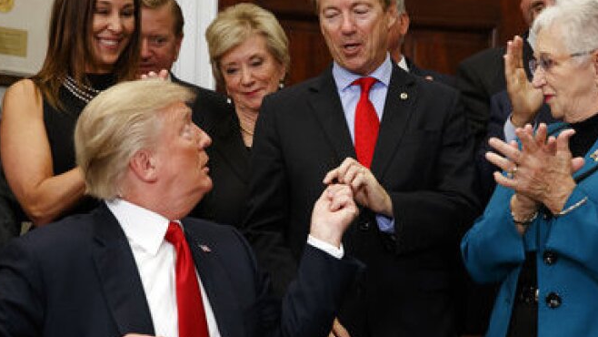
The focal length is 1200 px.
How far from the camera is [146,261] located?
8.92 feet

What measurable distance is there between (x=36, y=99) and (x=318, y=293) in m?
1.36

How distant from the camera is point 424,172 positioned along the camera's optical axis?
333cm

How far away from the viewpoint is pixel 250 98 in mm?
4074

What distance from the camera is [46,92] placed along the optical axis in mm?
3666

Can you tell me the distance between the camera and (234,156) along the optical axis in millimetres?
3893

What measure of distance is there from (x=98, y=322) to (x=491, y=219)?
1.01 meters

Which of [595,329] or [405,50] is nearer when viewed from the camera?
[595,329]

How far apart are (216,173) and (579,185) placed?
4.34 feet

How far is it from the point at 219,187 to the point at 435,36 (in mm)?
2190

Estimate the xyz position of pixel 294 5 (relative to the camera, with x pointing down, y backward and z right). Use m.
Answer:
(-0.74, -5.47, -0.02)

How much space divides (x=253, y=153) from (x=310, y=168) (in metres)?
0.21

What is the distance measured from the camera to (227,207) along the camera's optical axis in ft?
12.3

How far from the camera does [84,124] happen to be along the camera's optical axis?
2.77 meters

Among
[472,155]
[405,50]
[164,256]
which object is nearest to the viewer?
[164,256]

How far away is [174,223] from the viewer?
2802 mm

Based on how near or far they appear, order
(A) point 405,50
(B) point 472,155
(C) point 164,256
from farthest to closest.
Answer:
1. (A) point 405,50
2. (B) point 472,155
3. (C) point 164,256

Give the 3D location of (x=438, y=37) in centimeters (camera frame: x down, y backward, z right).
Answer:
(-62, -567, 66)

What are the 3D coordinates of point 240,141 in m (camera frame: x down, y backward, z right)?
(-0.09, -3.96, -0.19)

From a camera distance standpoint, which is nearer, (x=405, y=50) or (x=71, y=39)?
(x=71, y=39)

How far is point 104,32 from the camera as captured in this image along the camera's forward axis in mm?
3802

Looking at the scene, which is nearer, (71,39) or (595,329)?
(595,329)

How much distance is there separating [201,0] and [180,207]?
2.72m
